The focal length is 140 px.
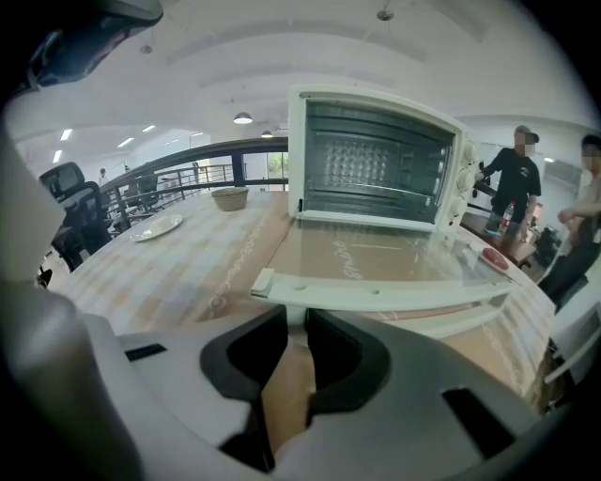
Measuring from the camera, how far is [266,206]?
0.44 m

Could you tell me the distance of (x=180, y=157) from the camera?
62.6 centimetres

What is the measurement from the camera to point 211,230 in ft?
0.91

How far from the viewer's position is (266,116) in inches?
182.76

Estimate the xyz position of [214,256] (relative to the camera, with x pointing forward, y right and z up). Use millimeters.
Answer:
(199, -135, -30)

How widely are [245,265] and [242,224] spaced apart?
155 millimetres

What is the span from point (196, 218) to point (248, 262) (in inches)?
11.08

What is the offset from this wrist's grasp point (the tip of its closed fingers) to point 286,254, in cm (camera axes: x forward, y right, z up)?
(10.6, -1.5, 2.8)

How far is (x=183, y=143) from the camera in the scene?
12.848 feet

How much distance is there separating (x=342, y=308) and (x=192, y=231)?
1.109 feet

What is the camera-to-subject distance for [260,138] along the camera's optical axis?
64.3cm

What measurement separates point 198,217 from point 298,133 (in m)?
0.34

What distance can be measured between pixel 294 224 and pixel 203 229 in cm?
20.9

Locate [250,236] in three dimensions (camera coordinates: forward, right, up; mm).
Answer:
(259, -98, 3)

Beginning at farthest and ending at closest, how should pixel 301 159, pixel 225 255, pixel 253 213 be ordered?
pixel 253 213 > pixel 301 159 > pixel 225 255

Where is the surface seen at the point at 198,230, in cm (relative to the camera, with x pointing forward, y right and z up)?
(27.7, -23.2, 1.6)

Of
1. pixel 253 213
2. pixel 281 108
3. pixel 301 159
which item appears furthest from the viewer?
pixel 281 108

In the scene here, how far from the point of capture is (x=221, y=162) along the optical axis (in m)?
4.83

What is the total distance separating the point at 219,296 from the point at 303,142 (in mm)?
268

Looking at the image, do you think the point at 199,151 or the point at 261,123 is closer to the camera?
the point at 199,151

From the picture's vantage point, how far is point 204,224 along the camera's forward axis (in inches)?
12.22

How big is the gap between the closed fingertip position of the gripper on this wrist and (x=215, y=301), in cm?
9.0

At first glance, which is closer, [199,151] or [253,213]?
[253,213]

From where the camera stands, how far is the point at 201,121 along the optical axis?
129.11 inches
